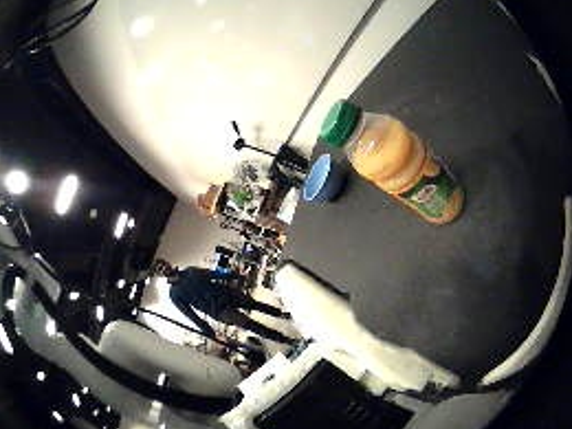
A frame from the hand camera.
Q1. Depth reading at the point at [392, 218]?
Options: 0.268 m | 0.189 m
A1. 0.268 m

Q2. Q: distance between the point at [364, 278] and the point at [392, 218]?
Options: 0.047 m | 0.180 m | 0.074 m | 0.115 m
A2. 0.115 m

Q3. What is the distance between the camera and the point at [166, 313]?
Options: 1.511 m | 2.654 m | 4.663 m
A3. 4.663 m

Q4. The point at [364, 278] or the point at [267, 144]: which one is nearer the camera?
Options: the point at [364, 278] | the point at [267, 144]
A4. the point at [364, 278]

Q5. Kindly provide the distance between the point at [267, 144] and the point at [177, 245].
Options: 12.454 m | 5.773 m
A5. 5.773 m

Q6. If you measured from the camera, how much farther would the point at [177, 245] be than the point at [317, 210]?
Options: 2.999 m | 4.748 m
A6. 4.748 m

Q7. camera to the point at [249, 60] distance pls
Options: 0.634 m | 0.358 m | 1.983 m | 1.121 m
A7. 0.634 m

